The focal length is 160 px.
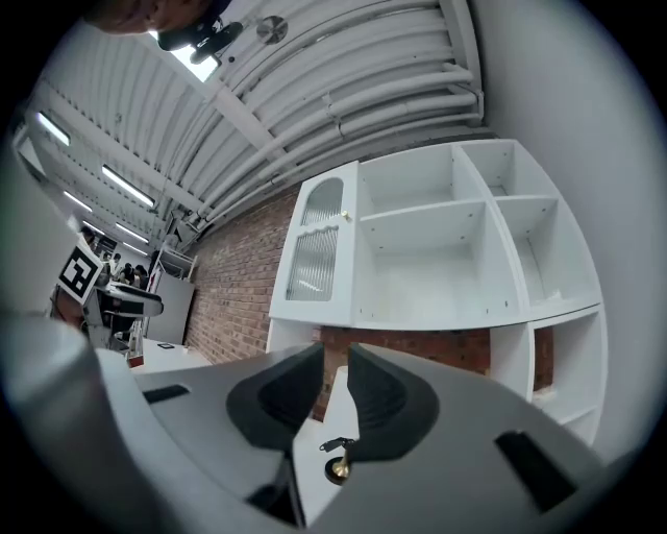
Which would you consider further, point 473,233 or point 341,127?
point 341,127

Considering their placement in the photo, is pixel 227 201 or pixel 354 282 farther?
pixel 227 201

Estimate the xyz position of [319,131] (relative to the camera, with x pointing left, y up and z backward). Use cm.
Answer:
(16.4, 125.9, -122.4)

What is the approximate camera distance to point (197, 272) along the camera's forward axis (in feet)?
6.90

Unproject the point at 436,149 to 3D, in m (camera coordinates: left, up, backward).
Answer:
(-0.397, 0.463, -0.486)

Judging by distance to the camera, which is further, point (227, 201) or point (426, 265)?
point (227, 201)

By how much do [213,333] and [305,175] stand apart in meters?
1.81

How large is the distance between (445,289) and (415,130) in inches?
48.32

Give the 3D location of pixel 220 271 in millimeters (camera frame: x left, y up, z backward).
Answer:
(1357, -75, -1598)

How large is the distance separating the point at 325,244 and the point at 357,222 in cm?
12.7

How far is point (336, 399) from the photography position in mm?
356

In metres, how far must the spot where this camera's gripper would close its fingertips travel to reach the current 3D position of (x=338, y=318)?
0.29

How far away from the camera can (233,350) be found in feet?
3.30

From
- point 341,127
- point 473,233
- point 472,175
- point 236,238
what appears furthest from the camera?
point 236,238

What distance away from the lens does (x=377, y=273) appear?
2.163 ft

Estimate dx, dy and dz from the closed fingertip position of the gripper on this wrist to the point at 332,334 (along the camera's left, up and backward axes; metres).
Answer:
(0.011, -0.277, -0.611)

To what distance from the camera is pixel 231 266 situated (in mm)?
1481

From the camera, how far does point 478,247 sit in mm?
427

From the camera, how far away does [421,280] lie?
567mm

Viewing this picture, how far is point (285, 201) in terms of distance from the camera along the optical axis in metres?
1.45

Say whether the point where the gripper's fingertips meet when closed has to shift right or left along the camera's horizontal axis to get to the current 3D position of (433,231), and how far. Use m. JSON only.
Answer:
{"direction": "right", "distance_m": 0.340}

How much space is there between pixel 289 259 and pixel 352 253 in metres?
0.25

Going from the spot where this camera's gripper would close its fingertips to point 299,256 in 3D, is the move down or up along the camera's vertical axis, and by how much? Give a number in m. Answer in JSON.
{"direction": "up", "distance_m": 0.086}

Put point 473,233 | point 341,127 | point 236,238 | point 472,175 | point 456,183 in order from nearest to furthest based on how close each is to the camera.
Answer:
point 472,175 → point 473,233 → point 456,183 → point 341,127 → point 236,238

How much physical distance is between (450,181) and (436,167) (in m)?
0.11

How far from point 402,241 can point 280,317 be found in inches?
20.15

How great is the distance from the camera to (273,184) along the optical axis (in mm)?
1481
